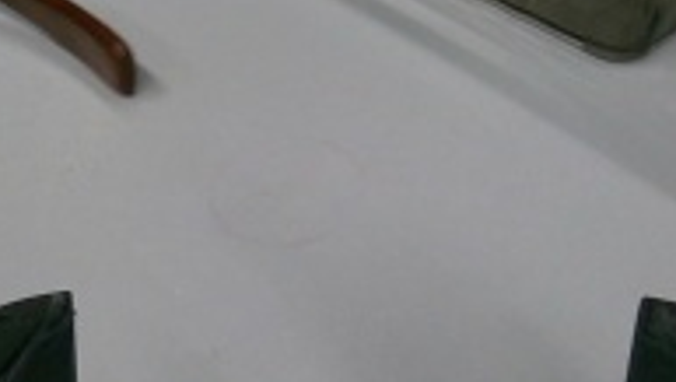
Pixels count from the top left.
How far does the point at <197, 299> sit from the point at <355, 5>? Report lengths in cm.
12.1 cm.
Could you work out the distance between the point at <127, 348> and the point at <474, 278>? Report lengths in cm.
7.7 cm.
Please tell me the depth of the point at <488, 247> as seen from the camera. Report lengths in cm.
17.6 cm.
Measure the point at <443, 250> to the point at <422, 243>, straight line. Report lengths in cm.
0.5 cm.
